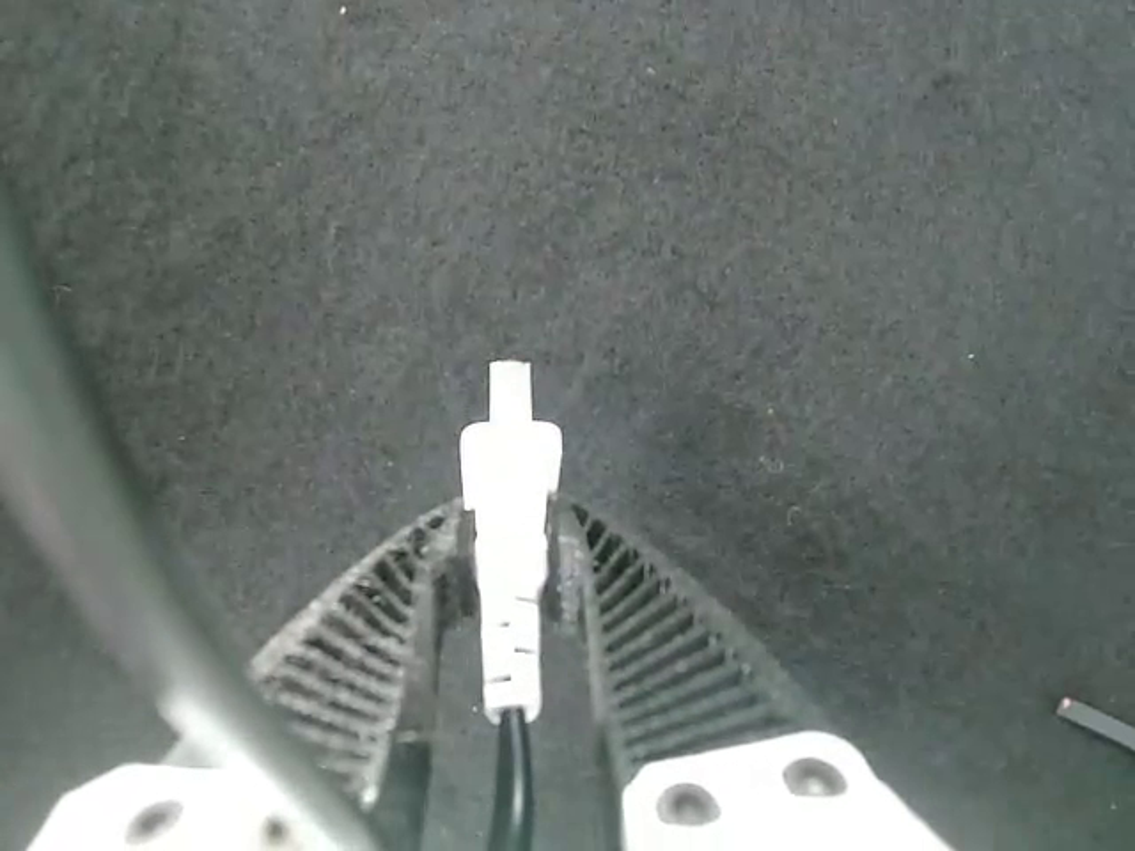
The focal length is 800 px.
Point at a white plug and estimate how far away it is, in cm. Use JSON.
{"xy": [508, 463], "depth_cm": 12.9}
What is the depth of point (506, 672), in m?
0.124
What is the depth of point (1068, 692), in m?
0.182
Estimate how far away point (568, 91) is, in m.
0.194
